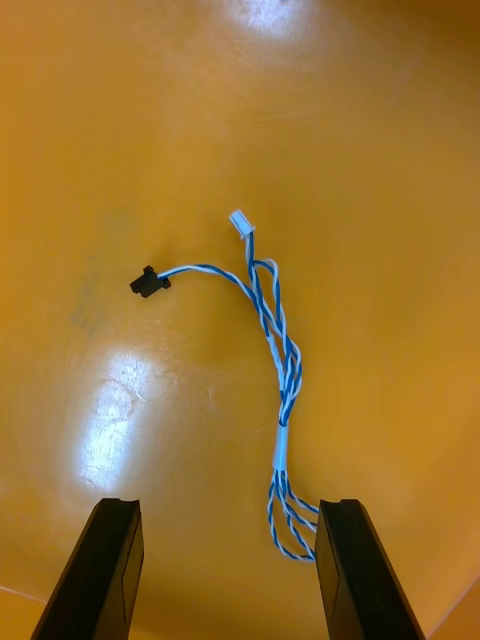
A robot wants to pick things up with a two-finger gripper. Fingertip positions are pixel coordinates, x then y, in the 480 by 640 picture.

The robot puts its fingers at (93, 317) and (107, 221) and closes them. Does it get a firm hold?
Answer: No

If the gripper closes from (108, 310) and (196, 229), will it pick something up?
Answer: Yes

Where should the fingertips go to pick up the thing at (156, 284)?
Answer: [[142, 320], [166, 234]]

